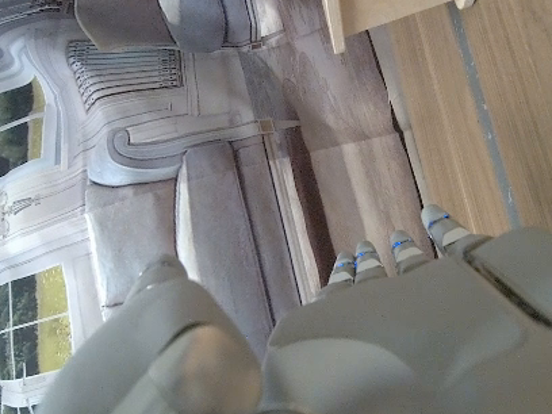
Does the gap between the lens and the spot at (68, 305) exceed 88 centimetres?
No
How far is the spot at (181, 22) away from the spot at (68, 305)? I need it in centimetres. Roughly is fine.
Just about 52 centimetres.
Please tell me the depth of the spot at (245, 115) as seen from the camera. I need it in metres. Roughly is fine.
The camera is 0.53 metres from the spot at (245, 115).
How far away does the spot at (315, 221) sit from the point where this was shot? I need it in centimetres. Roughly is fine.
Its depth is about 47 centimetres.
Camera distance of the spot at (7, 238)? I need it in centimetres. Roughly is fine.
I'd estimate 61 centimetres.
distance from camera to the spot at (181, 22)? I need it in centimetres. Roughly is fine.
Close to 63 centimetres.
